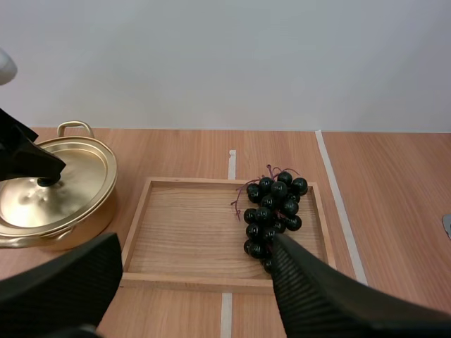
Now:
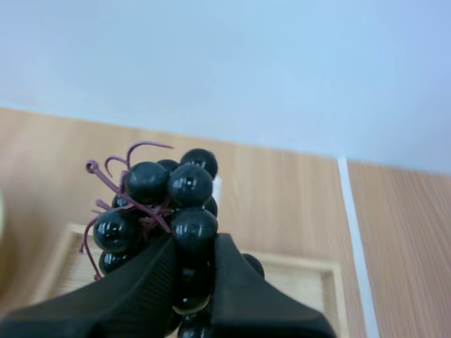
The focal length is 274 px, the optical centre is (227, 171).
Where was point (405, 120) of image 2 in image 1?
[349, 95]
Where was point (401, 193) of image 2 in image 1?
[361, 146]
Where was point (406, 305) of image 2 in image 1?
[366, 206]
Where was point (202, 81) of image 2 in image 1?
[217, 89]
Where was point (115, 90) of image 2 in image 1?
[164, 103]
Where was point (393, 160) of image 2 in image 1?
[353, 126]
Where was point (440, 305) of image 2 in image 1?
[389, 204]
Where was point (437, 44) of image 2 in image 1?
[346, 45]
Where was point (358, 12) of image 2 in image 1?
[297, 35]
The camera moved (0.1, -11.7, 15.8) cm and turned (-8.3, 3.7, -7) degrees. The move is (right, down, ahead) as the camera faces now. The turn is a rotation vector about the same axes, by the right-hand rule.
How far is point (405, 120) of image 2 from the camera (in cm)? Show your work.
Same point in image 1: (349, 95)
Lens distortion: small
Without the rotation = (349, 95) rotated by (8.3, -3.7, 7) degrees = (344, 68)
Parallax in x = 344 − 405 = -61 px
Pixels from centre = 344 − 227 = 117 px
Depth = (focal length × move right − pixels from centre × move ahead) ÷ parallax = (274 × 0.1 − 117 × 15.8) ÷ (-61) = (27.4 − 1848.6) ÷ (-61) = -1821.2 ÷ (-61) = 29.9 cm
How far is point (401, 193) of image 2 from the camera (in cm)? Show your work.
Same point in image 1: (361, 146)
Lens distortion: small
Without the rotation = (361, 146) rotated by (8.3, -3.7, 7) degrees = (346, 122)
Parallax in y = 122 − 193 = -71 px
Pixels from centre = 122 − 171 = -49 px
Depth = (focal length × move down − pixels from centre × move ahead) ÷ parallax = (274 × (-11.7) − (-49) × 15.8) ÷ (-71) = (-3205.8 − (-774.2)) ÷ (-71) = -2431.6 ÷ (-71) = 34.2 cm
